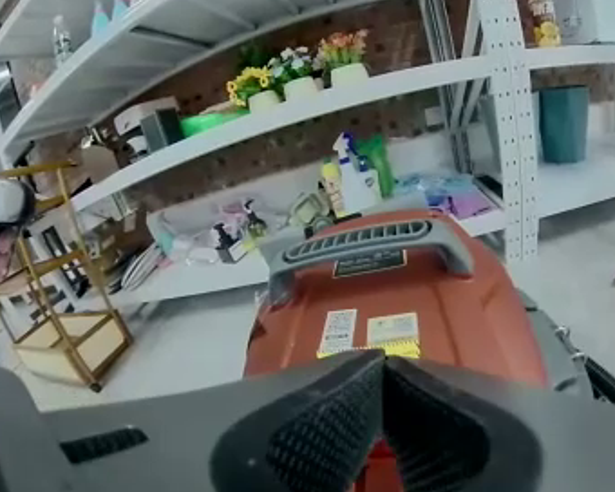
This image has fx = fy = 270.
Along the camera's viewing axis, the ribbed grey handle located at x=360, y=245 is 17 centimetres out.
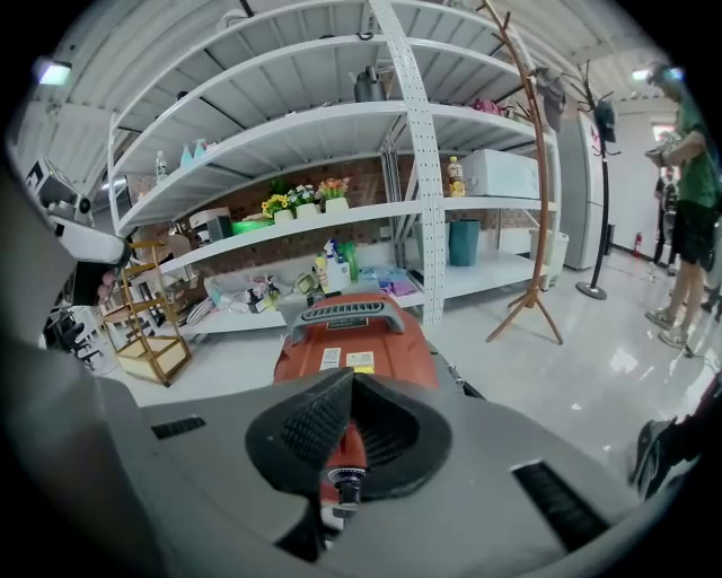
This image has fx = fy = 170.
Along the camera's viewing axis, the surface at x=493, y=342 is 64 centimetres out.
